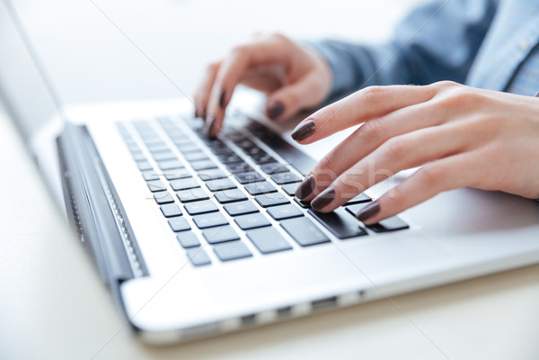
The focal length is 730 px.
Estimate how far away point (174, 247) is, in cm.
38.1
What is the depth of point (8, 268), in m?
0.376
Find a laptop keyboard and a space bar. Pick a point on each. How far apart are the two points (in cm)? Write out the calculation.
Laptop keyboard: at (236, 191), depth ~ 44.2 cm
Space bar: at (289, 153), depth ~ 51.0 cm
Difference in the image plane ~ 4.2 cm
Depth difference = 51.0 - 44.2 = 6.8 cm
Total distance = sqrt(difference in the image plane**2 + depth difference**2) = sqrt(4.2**2 + 6.8**2) = 8.0 cm
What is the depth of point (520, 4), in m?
0.584
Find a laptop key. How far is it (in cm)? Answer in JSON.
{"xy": [340, 223], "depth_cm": 40.4}
